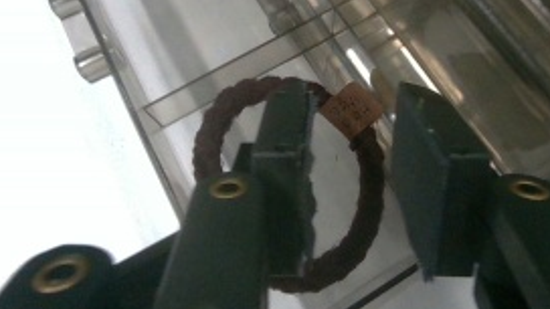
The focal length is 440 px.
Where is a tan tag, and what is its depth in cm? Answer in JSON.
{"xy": [346, 106], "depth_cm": 11.7}
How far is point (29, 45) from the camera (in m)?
0.188
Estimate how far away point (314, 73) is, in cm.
18.2
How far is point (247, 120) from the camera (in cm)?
17.7
